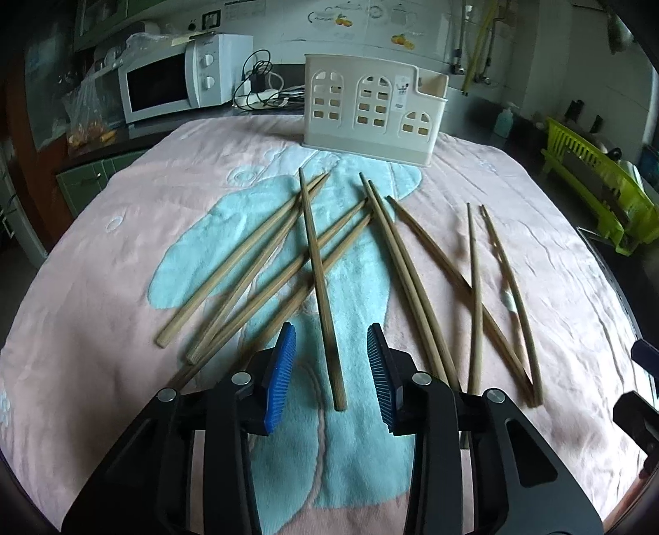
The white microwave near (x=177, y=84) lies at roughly 0.52 metres from the camera.
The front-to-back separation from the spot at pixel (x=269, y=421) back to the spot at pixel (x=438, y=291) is 0.11 metres.
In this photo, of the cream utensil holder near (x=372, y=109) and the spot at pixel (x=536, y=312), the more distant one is the cream utensil holder near (x=372, y=109).
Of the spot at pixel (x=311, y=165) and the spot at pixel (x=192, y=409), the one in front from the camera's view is the spot at pixel (x=192, y=409).
